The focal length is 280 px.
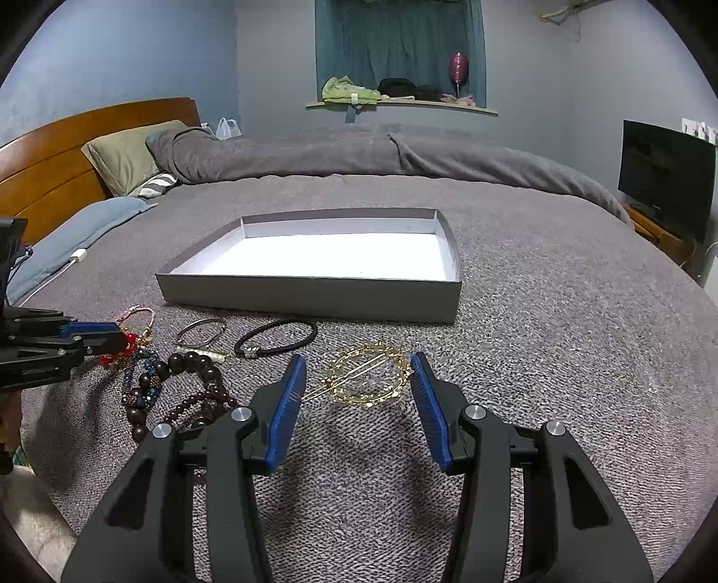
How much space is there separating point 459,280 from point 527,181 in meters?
0.699

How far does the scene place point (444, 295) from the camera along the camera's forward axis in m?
0.189

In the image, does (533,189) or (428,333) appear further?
(533,189)

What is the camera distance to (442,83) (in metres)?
2.116

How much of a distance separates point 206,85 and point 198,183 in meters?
1.421

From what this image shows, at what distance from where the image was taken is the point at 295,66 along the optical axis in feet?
5.754

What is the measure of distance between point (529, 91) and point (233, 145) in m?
2.335

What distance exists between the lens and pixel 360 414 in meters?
0.142

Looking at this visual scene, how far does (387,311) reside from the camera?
204 mm

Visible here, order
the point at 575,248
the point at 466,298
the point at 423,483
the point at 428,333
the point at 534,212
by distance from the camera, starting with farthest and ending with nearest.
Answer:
1. the point at 534,212
2. the point at 575,248
3. the point at 466,298
4. the point at 428,333
5. the point at 423,483

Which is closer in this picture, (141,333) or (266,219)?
(141,333)

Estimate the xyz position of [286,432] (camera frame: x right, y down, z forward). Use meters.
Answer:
(-0.023, 0.047, 0.083)

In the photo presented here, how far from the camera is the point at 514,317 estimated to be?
0.663 ft

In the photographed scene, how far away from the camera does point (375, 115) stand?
1.974 metres

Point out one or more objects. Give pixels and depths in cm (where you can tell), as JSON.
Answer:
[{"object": "wooden headboard", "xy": [49, 162]}, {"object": "gold ring hairpin", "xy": [369, 377]}, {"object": "rolled grey duvet", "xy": [359, 153], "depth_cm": 76.1}, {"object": "TV", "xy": [664, 175]}, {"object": "white charger cable", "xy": [77, 258]}]

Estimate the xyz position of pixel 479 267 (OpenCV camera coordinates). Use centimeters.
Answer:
(13.3, -2.9, 27.7)

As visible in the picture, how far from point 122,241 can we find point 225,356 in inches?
22.85

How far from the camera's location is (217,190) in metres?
0.768
